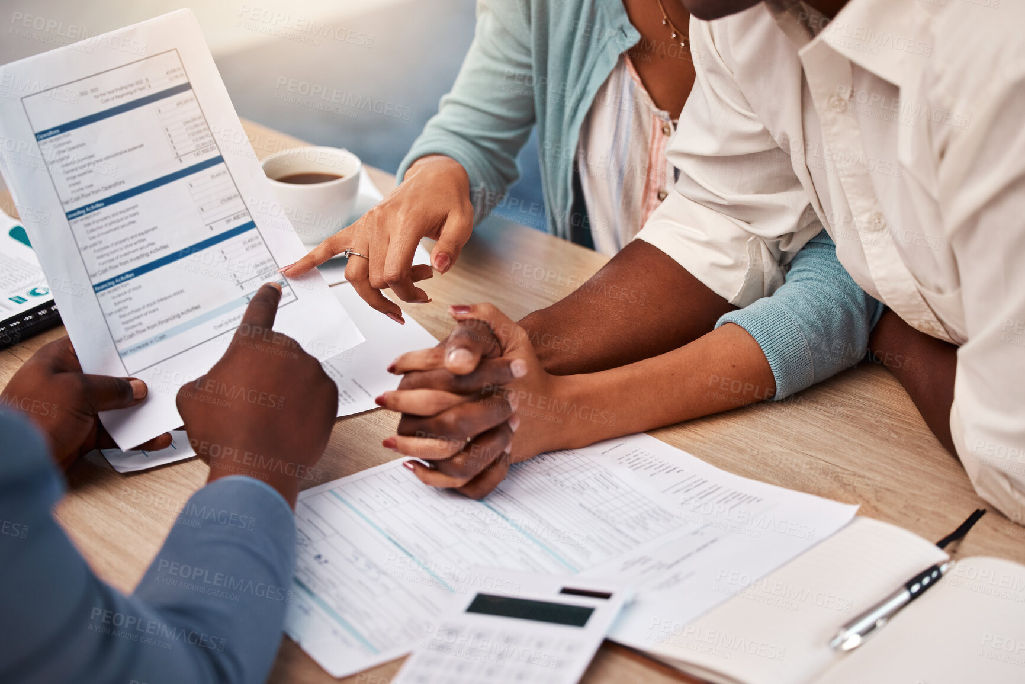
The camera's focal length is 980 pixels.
Check which of the financial document at [535, 529] and the white coffee cup is farther from the camera.
white coffee cup
Checking: how far is the financial document at [535, 529] from the black pen at [899, 597] in centimeters?
19.0
What depth does the camera see the black pen at in centimeters?
49.3
Taking depth into account, what's the distance between pixel [186, 262] and the white coffee cup at [315, 197] in centimeters?
17.3
Could you work out the distance between pixel [850, 80] and pixel [347, 495] in centimeters?
39.1
Could you estimate how far pixel [186, 262] is from the camera in centimeters?
61.1
Pixel [51, 96] is how far from the camera in centimeters?
58.2
